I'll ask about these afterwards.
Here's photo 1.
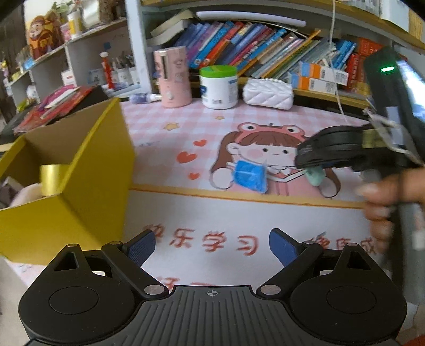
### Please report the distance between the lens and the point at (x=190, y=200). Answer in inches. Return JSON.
{"result_in": 10.4}

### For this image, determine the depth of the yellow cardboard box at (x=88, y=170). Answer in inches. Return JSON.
{"result_in": 6.4}

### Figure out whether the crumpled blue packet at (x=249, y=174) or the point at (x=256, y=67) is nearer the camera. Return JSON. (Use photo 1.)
{"result": "crumpled blue packet at (x=249, y=174)"}

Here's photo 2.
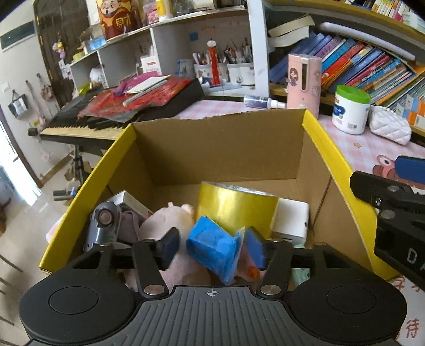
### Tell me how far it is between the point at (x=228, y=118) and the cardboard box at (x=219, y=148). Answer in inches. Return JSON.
{"result_in": 1.8}

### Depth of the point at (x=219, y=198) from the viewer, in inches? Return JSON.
{"result_in": 7.0}

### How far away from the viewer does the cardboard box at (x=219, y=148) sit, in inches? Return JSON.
{"result_in": 10.5}

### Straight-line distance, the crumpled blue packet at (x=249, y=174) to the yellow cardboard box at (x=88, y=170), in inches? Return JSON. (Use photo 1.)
{"result_in": 7.8}

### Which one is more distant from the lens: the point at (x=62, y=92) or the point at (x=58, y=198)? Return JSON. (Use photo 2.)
{"result": "point at (x=62, y=92)"}

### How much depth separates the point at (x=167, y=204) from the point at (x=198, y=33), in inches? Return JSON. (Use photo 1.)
{"result_in": 8.8}

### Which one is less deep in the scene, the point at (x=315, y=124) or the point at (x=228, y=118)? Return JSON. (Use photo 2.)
{"result": "point at (x=315, y=124)"}

